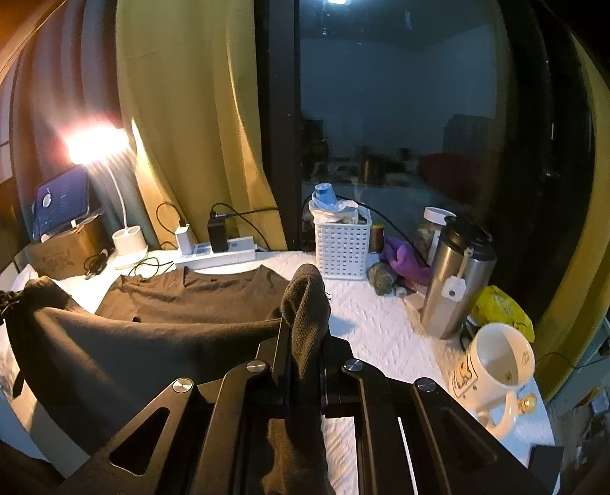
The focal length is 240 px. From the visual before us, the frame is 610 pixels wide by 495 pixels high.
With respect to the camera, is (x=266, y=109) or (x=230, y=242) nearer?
(x=266, y=109)

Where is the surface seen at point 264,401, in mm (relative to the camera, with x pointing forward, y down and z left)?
(63, 45, 12)

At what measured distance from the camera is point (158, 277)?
433 millimetres

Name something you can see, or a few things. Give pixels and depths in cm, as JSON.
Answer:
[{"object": "power strip", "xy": [217, 255], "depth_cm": 47.7}, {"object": "white basket", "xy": [343, 248], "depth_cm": 40.0}, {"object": "counter", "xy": [381, 328], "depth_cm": 32.8}]

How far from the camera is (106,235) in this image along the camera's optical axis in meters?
0.510

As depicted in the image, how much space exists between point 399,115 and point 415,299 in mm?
423

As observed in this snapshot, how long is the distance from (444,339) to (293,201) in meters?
0.396

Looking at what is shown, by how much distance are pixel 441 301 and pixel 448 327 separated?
0.048 metres

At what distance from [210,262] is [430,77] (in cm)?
72.4

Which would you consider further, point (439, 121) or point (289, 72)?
point (439, 121)

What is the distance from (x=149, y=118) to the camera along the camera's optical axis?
1.064 ft

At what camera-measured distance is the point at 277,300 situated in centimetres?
37.4

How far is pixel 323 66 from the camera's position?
1.222 feet

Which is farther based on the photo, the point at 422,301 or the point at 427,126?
the point at 427,126

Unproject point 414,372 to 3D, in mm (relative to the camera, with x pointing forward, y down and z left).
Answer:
(256, 148, -147)

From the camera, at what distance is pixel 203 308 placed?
36.7cm

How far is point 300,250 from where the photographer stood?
53.1 cm

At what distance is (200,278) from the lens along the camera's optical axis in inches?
17.31
